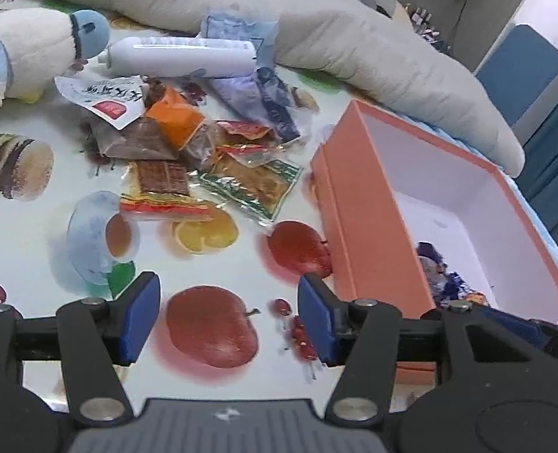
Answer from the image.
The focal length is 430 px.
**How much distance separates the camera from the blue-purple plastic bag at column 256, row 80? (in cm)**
About 62.5 cm from the camera.

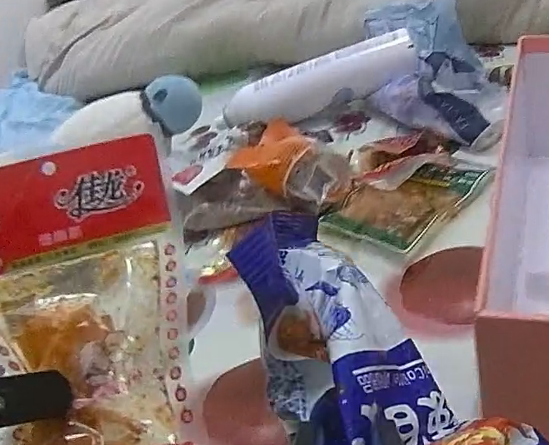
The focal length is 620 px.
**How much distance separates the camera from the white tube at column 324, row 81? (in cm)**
About 65.0 cm from the camera.

